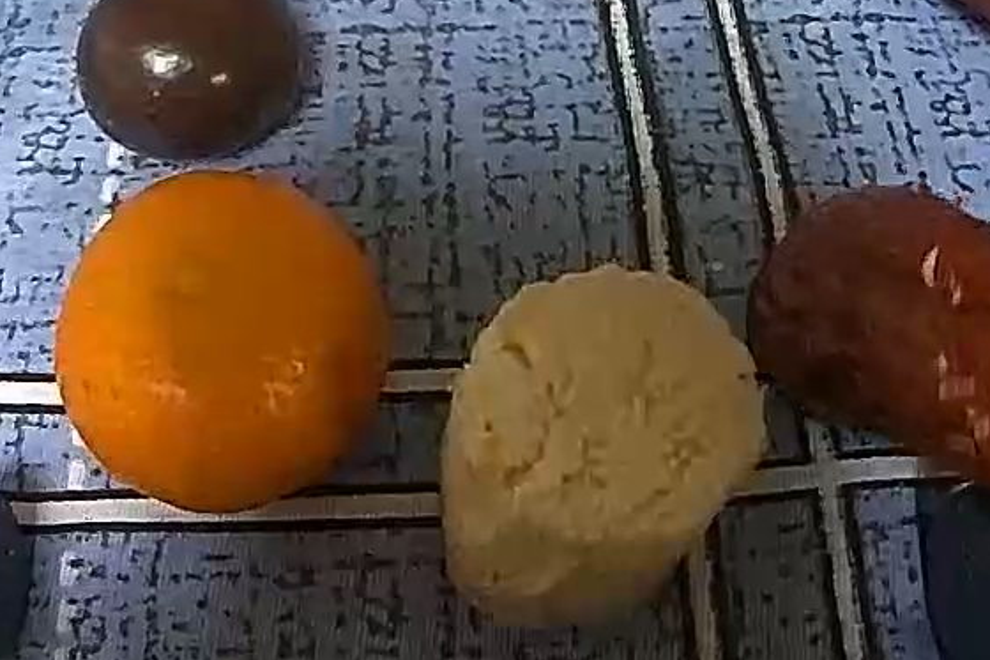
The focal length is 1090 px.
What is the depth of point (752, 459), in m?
0.09
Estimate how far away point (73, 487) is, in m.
0.11
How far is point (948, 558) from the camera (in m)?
0.10
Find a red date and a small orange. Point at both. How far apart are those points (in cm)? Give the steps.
Red date: pixel (900, 317), depth ≈ 10.1 cm
Small orange: pixel (223, 317), depth ≈ 9.7 cm
Difference in the image plane ≈ 6.5 cm
Depth difference = 10.1 - 9.7 = 0.4 cm
Straight-line distance = √(difference in the image plane² + depth difference²) = √(6.5² + 0.4²) = 6.5 cm
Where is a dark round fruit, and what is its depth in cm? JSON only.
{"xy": [193, 53], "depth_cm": 12.5}
